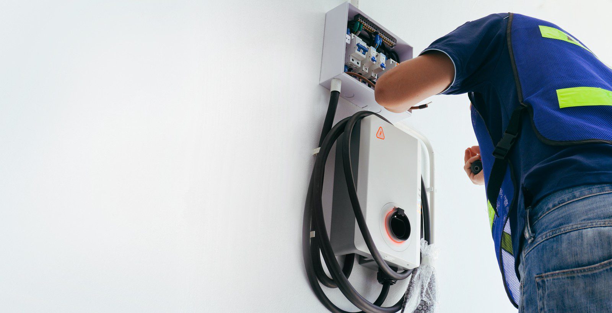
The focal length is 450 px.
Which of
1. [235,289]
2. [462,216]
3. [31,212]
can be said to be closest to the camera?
[31,212]

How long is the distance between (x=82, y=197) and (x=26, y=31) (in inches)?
15.6

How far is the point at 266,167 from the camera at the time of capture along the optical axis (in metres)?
1.36

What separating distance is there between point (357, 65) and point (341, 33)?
0.13 meters

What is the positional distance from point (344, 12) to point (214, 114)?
70 centimetres

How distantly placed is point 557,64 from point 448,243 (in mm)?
1184

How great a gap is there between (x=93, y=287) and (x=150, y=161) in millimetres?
322

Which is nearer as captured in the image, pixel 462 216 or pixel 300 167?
pixel 300 167

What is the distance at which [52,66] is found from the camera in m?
1.03

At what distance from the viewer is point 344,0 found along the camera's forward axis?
1884mm

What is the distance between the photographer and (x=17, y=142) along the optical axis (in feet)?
3.08

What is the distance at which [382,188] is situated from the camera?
146cm

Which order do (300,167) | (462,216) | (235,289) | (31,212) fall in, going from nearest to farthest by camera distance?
(31,212), (235,289), (300,167), (462,216)

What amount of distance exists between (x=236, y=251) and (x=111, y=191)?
1.18 ft

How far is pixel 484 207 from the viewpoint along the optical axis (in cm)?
214

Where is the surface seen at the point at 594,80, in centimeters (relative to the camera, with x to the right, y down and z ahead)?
(52, -14, 80)

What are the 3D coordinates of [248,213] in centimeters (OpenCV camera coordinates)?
(-16, 16, 126)

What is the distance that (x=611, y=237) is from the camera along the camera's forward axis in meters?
0.61

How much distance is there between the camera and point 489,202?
968 millimetres

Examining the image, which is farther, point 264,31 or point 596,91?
point 264,31

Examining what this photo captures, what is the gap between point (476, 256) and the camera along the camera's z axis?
6.50 ft

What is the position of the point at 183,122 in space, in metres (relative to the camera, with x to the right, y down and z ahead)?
(-0.33, -0.09, 1.22)

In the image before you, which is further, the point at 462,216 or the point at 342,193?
the point at 462,216
